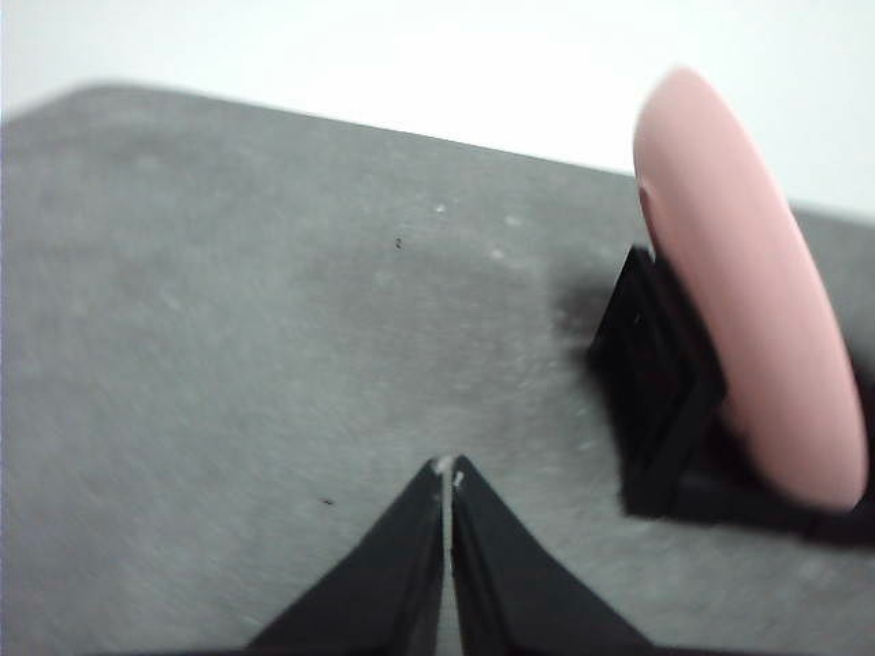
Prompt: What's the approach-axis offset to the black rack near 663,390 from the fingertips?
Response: 5.7 inches or so.

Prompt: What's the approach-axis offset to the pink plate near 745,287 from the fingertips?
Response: 4.0 inches or so.

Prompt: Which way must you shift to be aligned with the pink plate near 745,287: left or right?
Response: The pink plate near 745,287? right.

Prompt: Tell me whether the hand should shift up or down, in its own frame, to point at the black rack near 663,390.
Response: Move the gripper down.

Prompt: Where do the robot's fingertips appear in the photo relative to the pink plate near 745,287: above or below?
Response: In the photo, the robot's fingertips are below the pink plate near 745,287.

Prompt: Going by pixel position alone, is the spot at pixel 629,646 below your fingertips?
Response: Yes.

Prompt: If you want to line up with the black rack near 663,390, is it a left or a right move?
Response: I'd say right.

